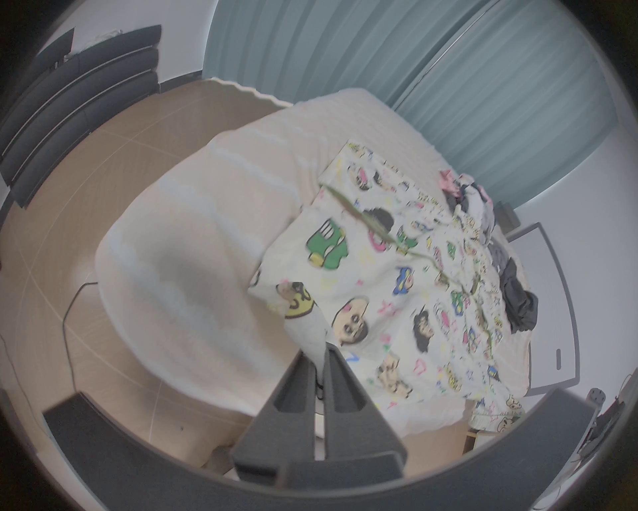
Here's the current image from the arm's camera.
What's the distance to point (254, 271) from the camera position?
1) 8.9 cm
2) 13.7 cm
2
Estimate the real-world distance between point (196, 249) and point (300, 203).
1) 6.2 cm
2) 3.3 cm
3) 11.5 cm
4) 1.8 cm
3
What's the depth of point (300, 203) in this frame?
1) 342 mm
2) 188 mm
2
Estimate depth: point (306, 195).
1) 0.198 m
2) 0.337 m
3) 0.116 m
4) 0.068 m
1
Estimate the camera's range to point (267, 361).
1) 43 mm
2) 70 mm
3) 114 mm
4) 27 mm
3
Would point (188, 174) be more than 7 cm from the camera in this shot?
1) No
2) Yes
2
